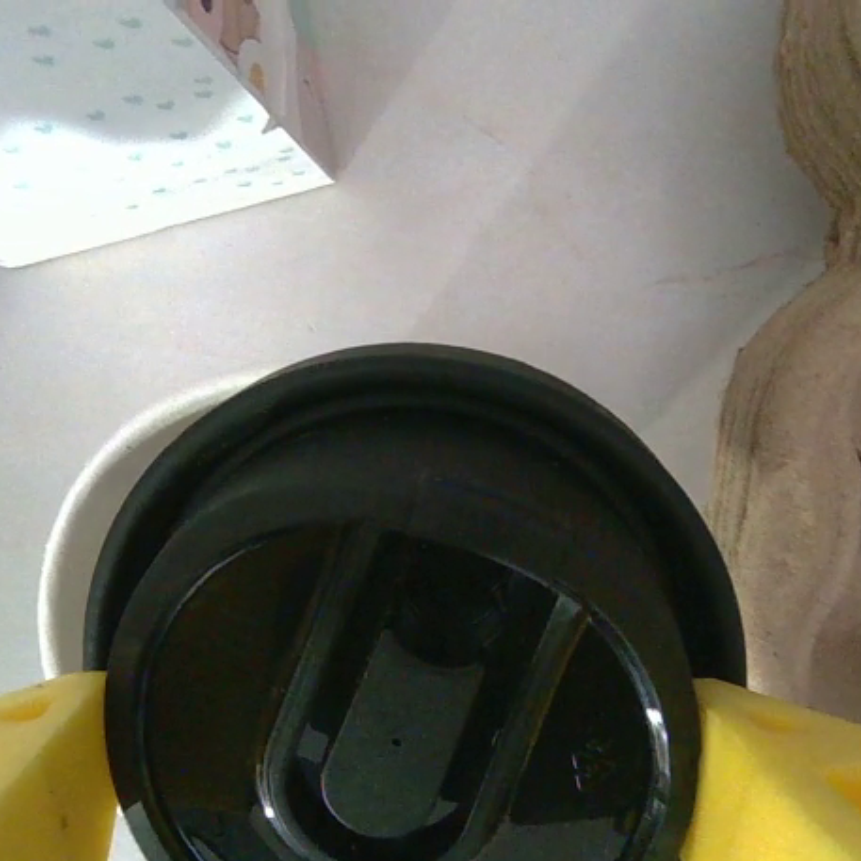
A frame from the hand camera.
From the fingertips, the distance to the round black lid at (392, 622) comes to 1.8 centimeters.
